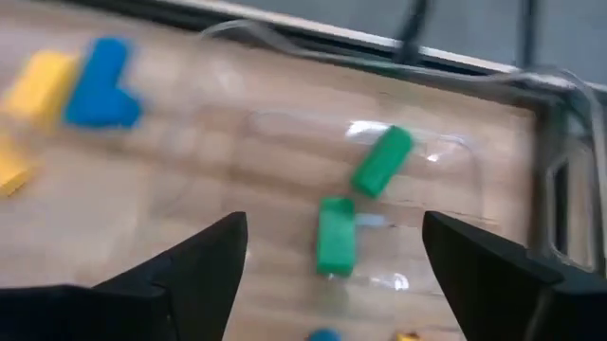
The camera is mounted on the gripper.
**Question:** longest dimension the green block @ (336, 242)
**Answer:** about 6 cm

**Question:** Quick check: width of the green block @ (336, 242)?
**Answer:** about 3 cm

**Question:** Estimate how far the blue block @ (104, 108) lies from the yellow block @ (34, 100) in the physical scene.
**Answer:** about 6 cm

